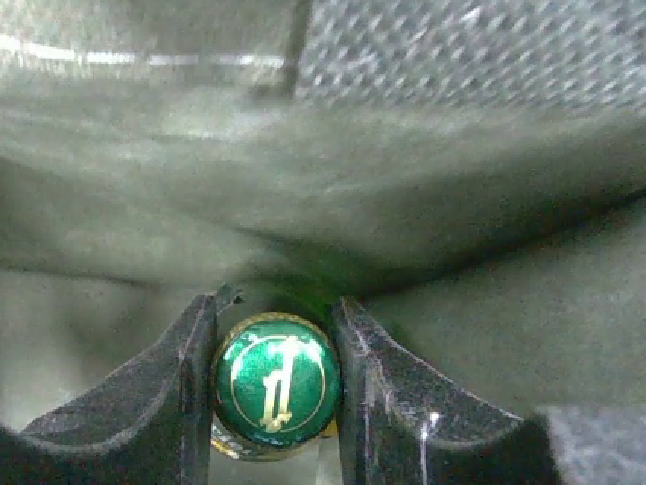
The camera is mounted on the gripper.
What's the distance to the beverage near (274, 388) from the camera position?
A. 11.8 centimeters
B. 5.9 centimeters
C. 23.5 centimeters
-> A.
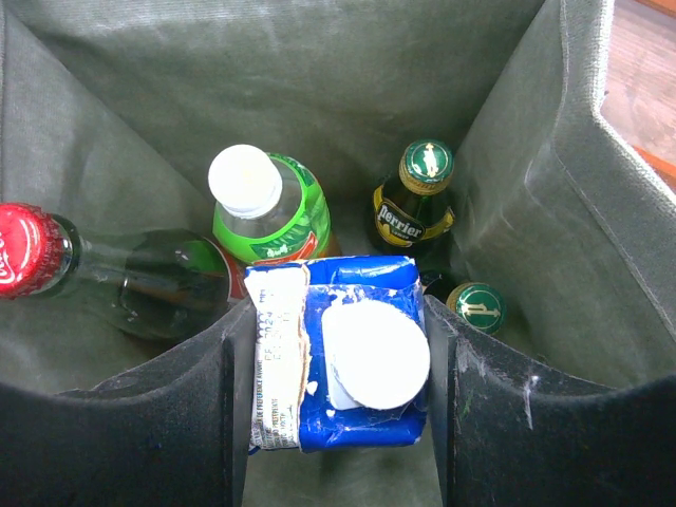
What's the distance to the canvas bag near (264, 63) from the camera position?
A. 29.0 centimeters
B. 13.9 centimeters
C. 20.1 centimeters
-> C.
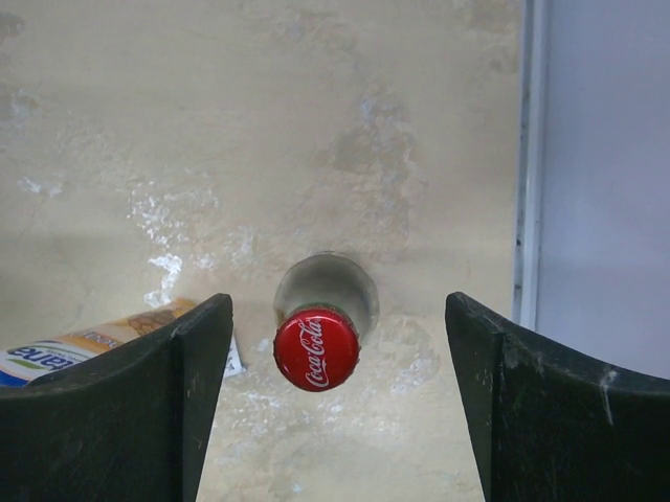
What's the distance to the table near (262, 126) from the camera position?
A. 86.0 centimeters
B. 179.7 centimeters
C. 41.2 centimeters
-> C.
